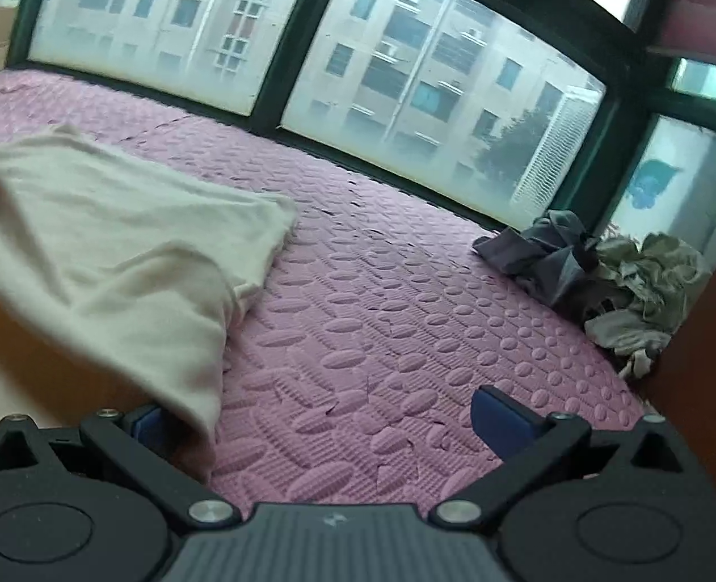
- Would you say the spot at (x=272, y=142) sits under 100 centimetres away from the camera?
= Yes.
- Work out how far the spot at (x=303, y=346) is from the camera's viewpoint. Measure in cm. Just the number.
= 23.9
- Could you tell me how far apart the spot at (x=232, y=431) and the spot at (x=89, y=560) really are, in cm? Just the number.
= 12.8
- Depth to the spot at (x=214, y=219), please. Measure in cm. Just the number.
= 31.3
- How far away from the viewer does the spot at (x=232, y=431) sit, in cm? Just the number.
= 16.3
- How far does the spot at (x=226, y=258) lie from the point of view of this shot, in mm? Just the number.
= 268
